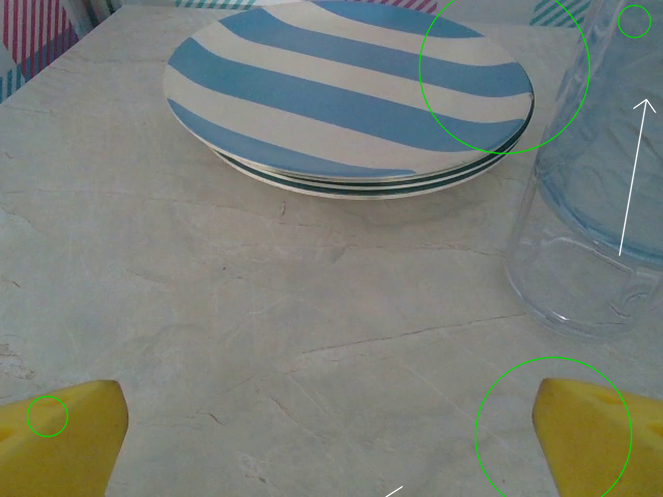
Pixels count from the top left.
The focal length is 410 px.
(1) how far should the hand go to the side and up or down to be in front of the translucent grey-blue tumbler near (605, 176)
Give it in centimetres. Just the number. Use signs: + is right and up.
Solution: [8, 4]
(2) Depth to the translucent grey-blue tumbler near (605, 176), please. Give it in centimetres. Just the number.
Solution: 12
